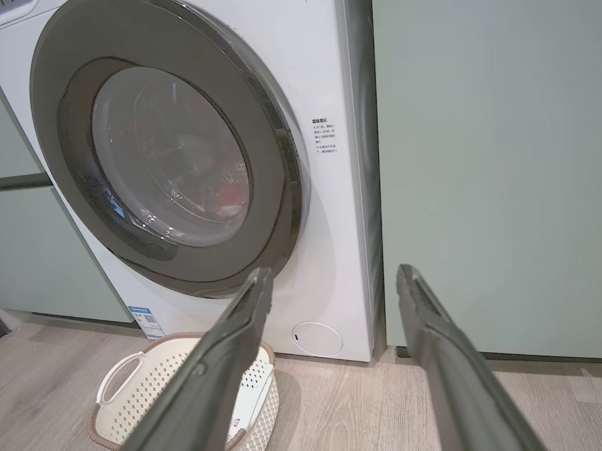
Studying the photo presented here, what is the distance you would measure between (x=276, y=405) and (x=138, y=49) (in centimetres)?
62.2

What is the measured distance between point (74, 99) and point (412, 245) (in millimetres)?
583

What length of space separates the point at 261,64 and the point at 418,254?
14.21 inches

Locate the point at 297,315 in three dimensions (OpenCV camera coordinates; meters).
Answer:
(-0.006, 0.185, 0.628)

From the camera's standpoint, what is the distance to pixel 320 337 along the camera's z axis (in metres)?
0.647

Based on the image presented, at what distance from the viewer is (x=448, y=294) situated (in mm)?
504

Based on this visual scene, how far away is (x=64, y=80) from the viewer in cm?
48.3

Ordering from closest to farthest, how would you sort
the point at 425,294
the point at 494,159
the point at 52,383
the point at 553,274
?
1. the point at 425,294
2. the point at 494,159
3. the point at 553,274
4. the point at 52,383

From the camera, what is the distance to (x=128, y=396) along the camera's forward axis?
0.595m

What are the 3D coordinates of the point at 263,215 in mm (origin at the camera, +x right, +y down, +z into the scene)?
(-59, -14, 492)

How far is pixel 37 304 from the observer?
943 mm

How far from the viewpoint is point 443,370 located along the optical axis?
65mm

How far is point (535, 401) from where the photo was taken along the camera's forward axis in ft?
1.719

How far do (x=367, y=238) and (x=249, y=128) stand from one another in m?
0.250

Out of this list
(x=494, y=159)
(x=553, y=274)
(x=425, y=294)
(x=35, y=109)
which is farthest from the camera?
(x=35, y=109)

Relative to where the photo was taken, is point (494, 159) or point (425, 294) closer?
point (425, 294)

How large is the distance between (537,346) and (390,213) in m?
0.384

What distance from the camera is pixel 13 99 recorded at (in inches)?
21.93

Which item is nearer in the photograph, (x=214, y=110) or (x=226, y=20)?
(x=226, y=20)

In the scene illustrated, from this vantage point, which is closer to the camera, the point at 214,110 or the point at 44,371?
the point at 214,110

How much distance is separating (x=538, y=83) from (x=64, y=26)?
62.5 centimetres

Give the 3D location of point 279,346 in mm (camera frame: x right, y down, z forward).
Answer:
(-48, 277, 701)

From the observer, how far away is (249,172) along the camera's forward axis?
0.467 metres
